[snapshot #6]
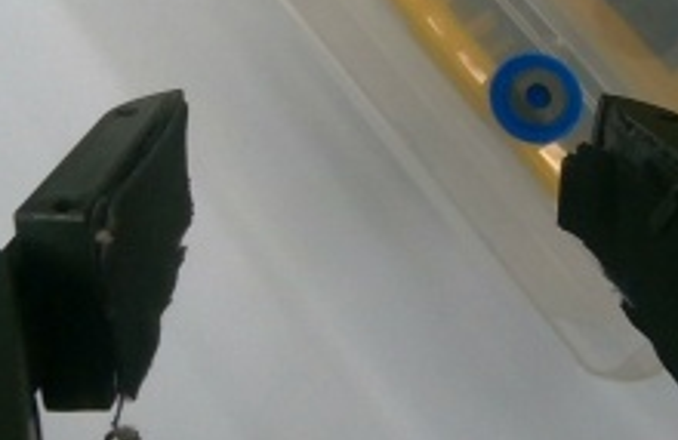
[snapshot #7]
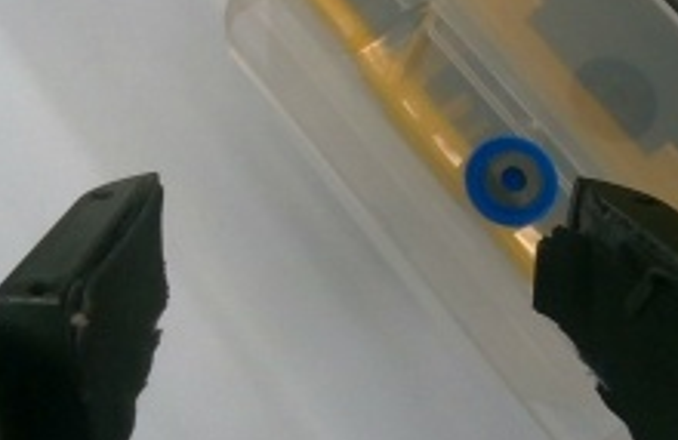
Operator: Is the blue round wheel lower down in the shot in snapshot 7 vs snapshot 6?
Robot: Yes
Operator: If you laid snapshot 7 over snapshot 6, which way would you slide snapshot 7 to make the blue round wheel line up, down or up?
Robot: Up
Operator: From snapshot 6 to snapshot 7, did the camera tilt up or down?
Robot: Up
